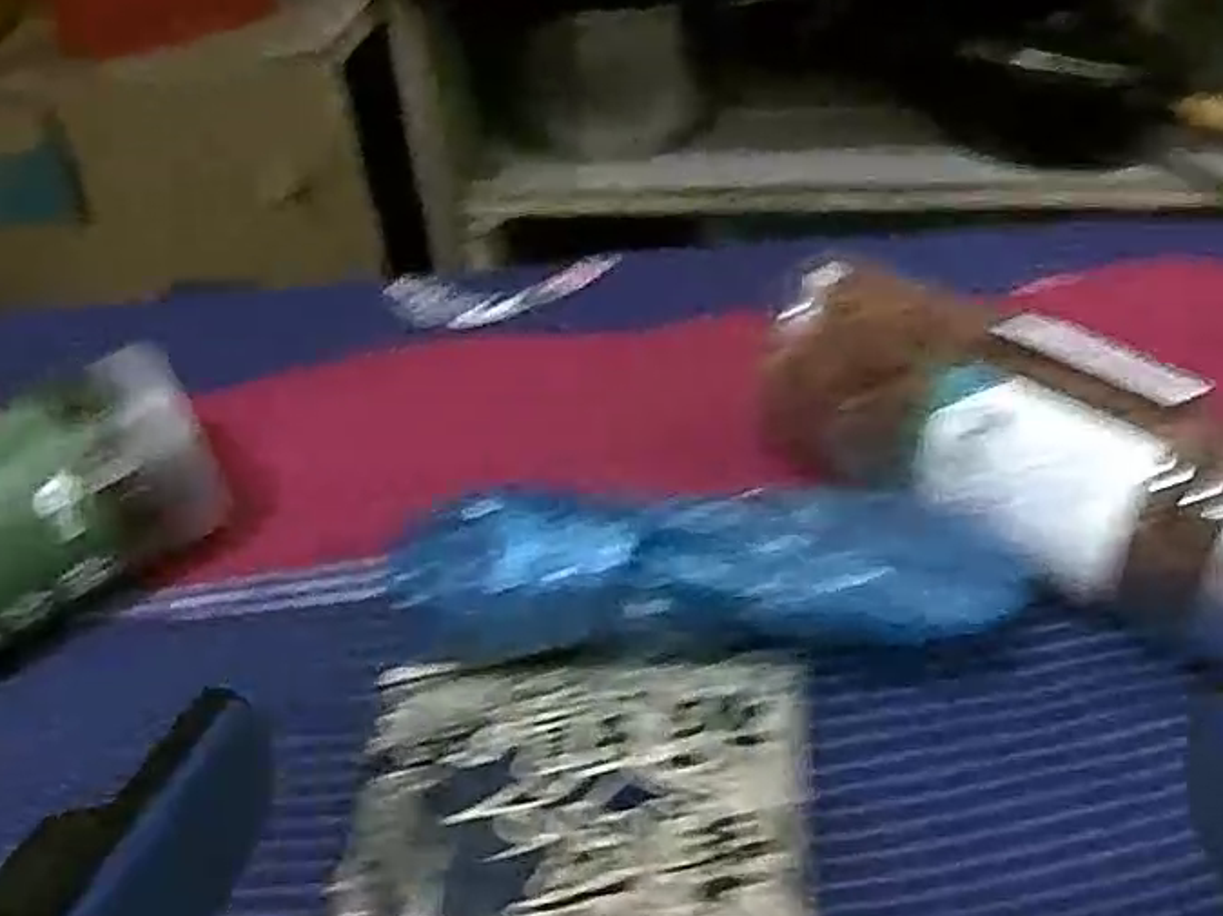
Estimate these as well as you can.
**Question:** Supposing the image were spun a quarter turn four times, would the white label @ [1051, 467] lie to the right or left of the flat black-and-white printed packet @ [579, 902]?
**Answer:** right

**Question:** If the screen darkens row by row starting at the top, which of the flat black-and-white printed packet @ [579, 902] or the white label @ [1051, 467] goes dark first?
**Answer:** the white label

**Question:** If the white label @ [1051, 467] were pushed a little toward the left edge of the frame, would it get farther from the centre?
**Answer:** no

